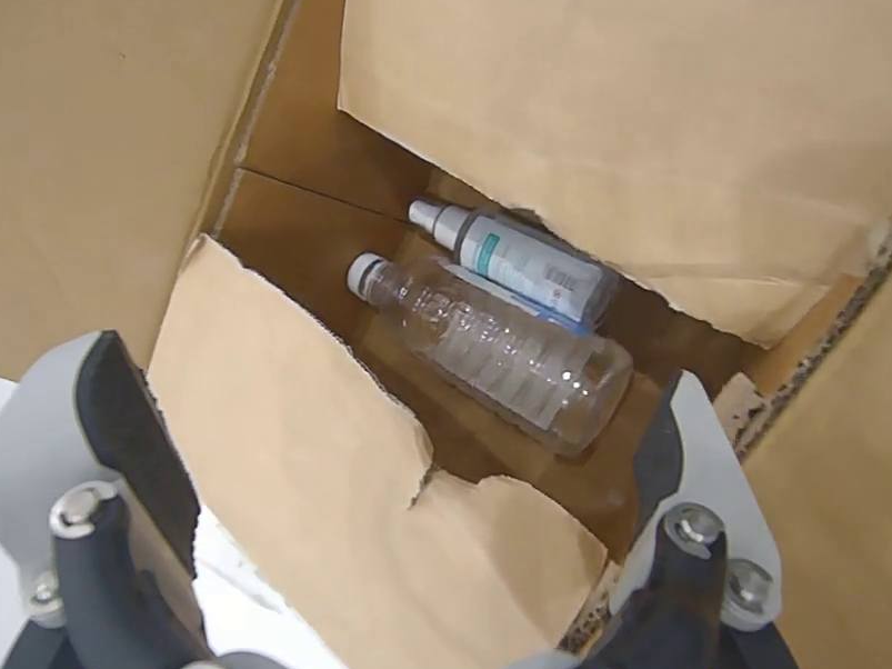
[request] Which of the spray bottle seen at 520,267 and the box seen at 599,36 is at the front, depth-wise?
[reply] The box
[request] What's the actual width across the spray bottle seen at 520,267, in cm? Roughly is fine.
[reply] About 4 cm
